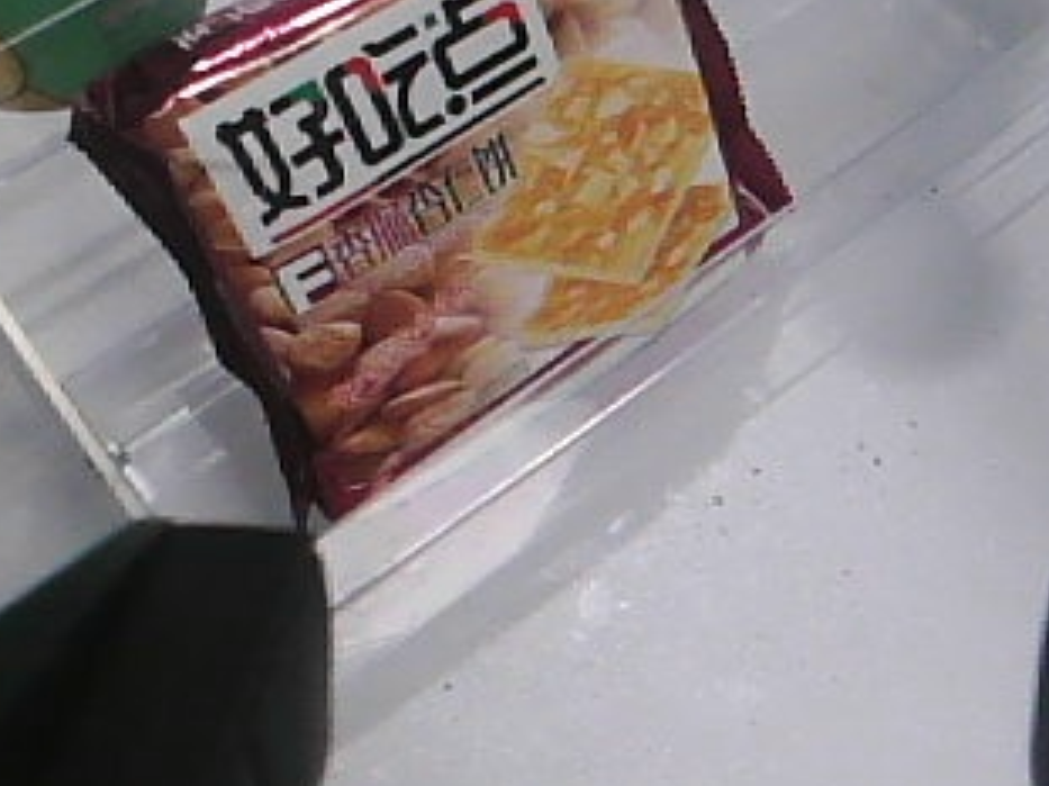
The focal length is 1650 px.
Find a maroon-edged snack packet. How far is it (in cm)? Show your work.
Position in the image: (443, 163)
Edge pixels: (204, 308), (706, 4)
Size in pixels = √((706 − 204)² + (308 − 4)²) = 587 px
True size ≈ 13.5 cm
Distance = focal length × true size / size in pixels = 1650 × 13.5 / 587 = 37.9 cm
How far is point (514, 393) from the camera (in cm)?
39.9
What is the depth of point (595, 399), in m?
0.42
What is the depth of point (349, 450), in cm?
37.5
